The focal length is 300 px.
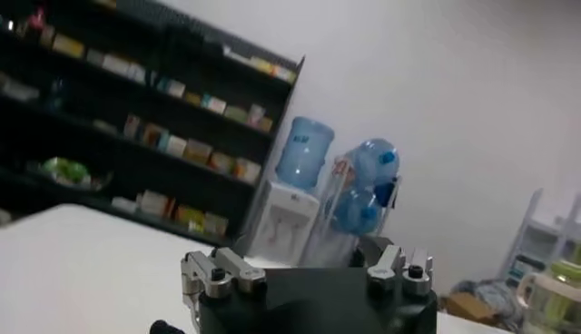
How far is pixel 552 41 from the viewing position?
2151 millimetres

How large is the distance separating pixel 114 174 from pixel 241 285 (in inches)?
77.17

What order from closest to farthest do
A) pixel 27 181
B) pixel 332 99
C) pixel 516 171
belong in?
pixel 27 181 → pixel 332 99 → pixel 516 171

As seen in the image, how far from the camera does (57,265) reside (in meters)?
0.39

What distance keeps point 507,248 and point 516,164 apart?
2.152 ft

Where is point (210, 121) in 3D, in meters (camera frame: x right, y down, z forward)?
(-0.515, -0.323, 1.911)

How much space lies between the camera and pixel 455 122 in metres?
2.13

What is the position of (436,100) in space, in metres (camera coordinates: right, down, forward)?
(1.020, -0.502, 2.091)

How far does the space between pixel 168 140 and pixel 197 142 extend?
0.17 meters

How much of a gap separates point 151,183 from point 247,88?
0.84 m

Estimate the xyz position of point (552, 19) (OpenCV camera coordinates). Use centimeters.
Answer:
(187.2, -108.9, 213.1)

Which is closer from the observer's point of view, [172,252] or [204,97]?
[172,252]

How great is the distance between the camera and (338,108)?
201.6cm

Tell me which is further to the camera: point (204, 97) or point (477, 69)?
point (477, 69)

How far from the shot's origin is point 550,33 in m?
2.14

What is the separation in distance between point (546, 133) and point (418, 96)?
1079 millimetres

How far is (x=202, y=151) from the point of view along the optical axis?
178.9 cm

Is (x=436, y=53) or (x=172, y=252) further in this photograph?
(x=436, y=53)

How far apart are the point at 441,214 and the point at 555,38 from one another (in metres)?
1.50

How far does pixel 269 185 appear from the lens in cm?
168.5

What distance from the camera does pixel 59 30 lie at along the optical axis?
169.0 cm

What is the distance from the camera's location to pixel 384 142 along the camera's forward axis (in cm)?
168.1

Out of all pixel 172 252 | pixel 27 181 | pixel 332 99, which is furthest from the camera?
pixel 332 99
